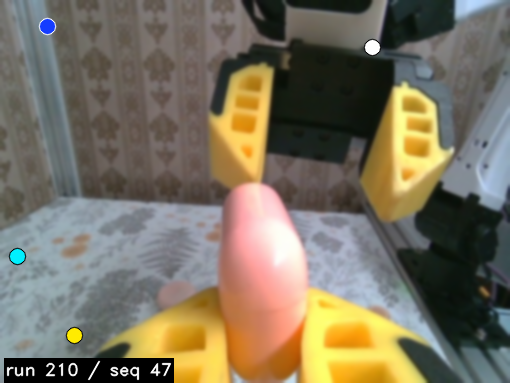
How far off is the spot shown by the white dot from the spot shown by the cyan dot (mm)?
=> About 587 millimetres.
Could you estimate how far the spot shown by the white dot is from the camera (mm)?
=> About 164 millimetres.
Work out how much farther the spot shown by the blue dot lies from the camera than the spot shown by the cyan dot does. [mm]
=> About 158 millimetres.
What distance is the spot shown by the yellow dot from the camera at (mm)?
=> About 356 millimetres.
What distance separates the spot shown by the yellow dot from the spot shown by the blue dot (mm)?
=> About 641 millimetres.
